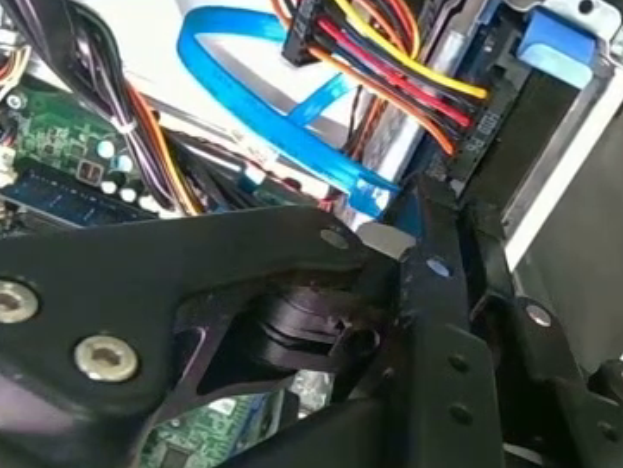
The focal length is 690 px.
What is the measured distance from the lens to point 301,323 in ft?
0.356

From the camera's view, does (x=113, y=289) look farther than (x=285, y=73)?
No

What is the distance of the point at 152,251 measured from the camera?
9.0cm

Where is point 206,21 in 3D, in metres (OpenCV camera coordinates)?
(-0.027, -0.055, 0.185)

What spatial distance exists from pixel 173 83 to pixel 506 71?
0.203 m

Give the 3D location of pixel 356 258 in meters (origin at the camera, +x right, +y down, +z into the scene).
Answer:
(0.007, 0.004, 0.111)

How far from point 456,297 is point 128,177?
24.9cm

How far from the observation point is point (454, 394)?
0.081m

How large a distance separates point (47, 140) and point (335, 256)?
257 millimetres

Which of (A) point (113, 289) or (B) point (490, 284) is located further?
(B) point (490, 284)

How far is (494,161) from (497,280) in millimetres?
47

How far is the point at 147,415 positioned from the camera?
0.228 feet

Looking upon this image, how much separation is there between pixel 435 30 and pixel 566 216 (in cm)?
13.4

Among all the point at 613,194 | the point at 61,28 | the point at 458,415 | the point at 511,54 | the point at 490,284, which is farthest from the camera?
the point at 613,194

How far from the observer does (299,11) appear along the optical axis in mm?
161

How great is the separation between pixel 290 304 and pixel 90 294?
3.5 centimetres

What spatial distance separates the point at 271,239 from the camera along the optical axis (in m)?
0.104

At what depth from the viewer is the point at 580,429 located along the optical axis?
3.36 inches

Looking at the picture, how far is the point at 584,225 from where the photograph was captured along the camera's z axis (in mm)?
275

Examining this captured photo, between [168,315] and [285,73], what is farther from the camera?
[285,73]

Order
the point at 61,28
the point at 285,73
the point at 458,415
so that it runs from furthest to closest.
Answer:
the point at 285,73, the point at 61,28, the point at 458,415

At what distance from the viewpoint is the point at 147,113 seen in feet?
0.864

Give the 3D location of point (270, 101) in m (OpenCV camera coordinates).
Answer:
(-0.018, -0.062, 0.328)
